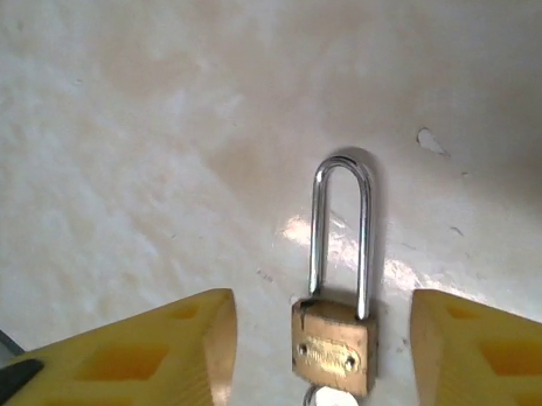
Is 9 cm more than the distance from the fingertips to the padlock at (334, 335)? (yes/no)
Yes
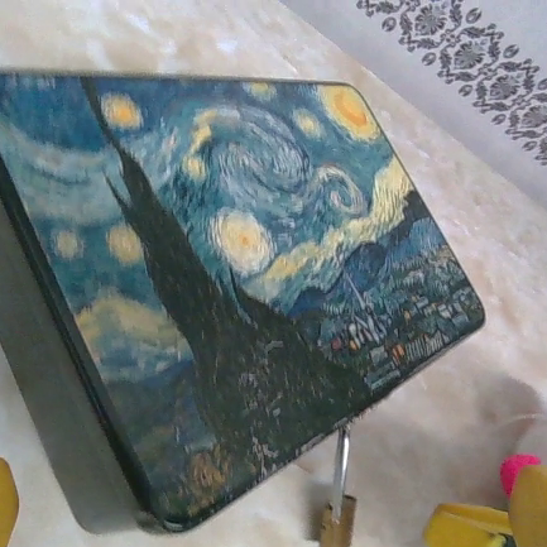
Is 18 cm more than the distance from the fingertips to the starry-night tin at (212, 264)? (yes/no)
Yes
